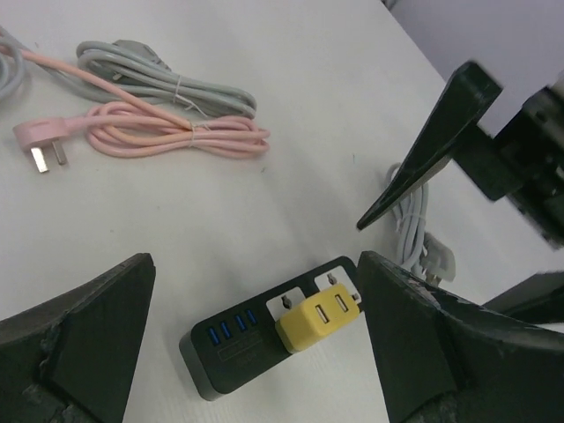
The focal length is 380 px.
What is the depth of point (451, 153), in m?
0.21
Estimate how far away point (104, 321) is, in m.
0.10
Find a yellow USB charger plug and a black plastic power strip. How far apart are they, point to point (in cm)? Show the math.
Yellow USB charger plug: at (325, 312), depth ≈ 24.0 cm
Black plastic power strip: at (232, 347), depth ≈ 25.1 cm
Difference in the image plane ≈ 6.5 cm
Depth difference = 25.1 − 24.0 = 1.1 cm
Distance = √(difference in the image plane² + depth difference²) = √(6.5² + 1.1²) = 6.6 cm
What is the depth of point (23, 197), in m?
0.27
